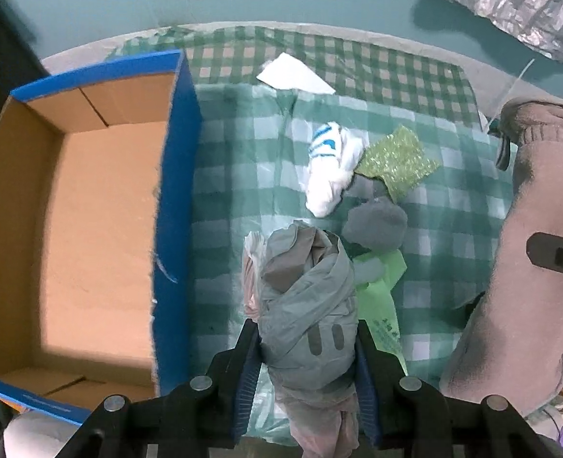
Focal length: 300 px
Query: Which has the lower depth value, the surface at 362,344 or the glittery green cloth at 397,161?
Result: The surface at 362,344
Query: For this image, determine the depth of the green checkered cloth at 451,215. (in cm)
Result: Around 32 centimetres
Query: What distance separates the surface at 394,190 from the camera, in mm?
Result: Around 281 millimetres
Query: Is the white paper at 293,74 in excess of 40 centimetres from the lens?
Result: Yes
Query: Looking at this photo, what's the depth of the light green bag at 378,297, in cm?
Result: Around 27 centimetres
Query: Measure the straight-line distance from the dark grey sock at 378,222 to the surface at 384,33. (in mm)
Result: Around 796 millimetres
